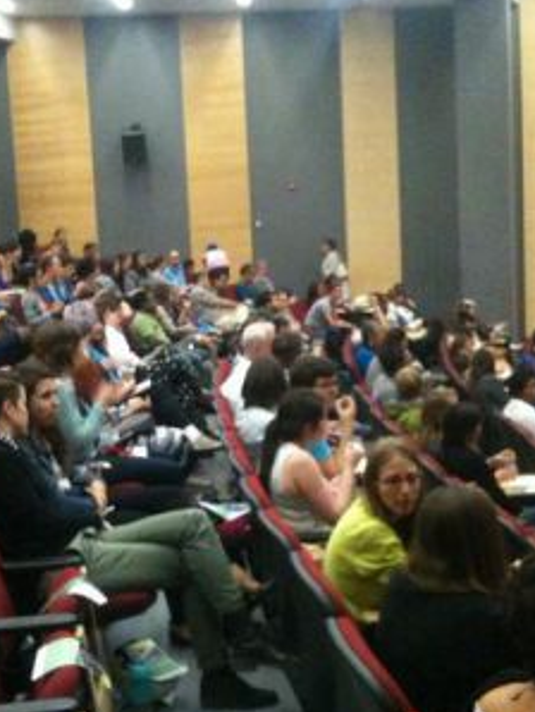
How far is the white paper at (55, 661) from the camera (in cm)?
270.9
